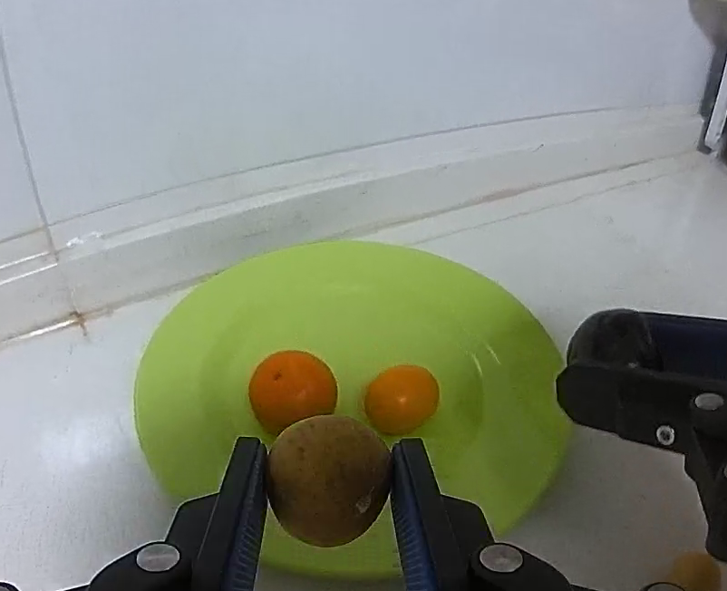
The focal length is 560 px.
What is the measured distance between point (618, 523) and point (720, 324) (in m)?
0.138

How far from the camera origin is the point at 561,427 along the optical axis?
0.831 ft

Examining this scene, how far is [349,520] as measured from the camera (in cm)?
10.5

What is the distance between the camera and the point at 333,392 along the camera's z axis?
255 mm

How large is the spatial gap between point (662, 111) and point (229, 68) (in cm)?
50.1

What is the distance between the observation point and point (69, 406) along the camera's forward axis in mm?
270

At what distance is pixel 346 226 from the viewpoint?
15.70 inches

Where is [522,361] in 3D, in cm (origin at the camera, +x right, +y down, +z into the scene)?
(8.7, 3.5, 29.3)

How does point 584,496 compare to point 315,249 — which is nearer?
point 584,496

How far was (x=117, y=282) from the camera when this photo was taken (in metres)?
0.327

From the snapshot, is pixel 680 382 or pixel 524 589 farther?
pixel 680 382

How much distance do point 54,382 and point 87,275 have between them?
71mm

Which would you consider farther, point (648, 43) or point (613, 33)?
point (648, 43)

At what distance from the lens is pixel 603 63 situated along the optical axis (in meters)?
0.463

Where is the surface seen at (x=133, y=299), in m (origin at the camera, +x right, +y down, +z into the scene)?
(-0.148, 0.002, 0.339)

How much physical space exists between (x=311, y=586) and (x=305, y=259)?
0.663 feet

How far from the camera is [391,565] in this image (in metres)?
0.198

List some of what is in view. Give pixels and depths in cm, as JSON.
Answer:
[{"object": "round plastic plate", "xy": [479, 322], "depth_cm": 31.8}]
